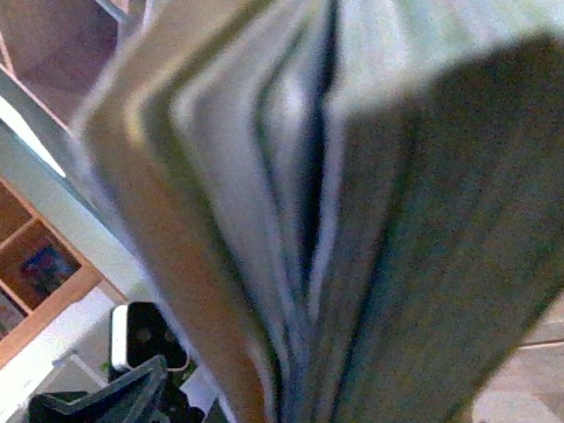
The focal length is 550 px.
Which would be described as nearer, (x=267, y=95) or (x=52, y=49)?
(x=267, y=95)

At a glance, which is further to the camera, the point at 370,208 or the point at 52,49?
the point at 52,49

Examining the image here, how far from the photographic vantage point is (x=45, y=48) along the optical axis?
2.892 ft

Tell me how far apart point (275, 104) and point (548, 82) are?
3.3cm

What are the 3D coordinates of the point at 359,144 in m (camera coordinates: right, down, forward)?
(0.009, -0.008, 0.063)

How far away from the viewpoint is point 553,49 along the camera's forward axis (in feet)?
0.22

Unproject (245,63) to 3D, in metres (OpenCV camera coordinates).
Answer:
(-0.005, -0.019, 0.071)

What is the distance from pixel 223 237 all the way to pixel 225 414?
0.079 feet

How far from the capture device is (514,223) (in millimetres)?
68

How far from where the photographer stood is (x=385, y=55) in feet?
0.22

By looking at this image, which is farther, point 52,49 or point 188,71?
point 52,49

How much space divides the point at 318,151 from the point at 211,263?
0.02m

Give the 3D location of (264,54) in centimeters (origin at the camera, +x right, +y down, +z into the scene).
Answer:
(-0.2, -2.1, 7.2)

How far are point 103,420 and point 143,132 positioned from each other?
282 mm

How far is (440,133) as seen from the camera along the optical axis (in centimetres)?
6.4

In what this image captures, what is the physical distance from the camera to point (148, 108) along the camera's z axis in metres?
0.07

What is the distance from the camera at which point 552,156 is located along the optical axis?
0.224 ft

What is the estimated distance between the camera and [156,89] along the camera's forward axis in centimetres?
7.0

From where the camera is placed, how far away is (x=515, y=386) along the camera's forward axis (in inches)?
19.13
